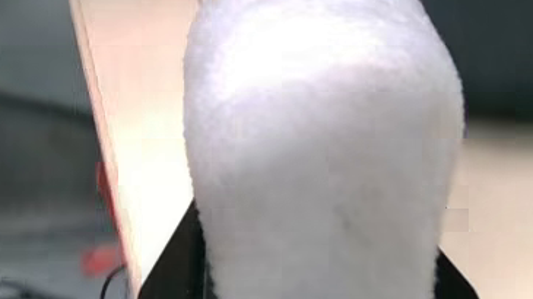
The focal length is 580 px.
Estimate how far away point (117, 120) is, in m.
0.20
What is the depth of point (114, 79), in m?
0.20
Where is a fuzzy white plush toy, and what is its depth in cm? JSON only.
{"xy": [321, 188], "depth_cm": 5.6}
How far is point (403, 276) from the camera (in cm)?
5.9
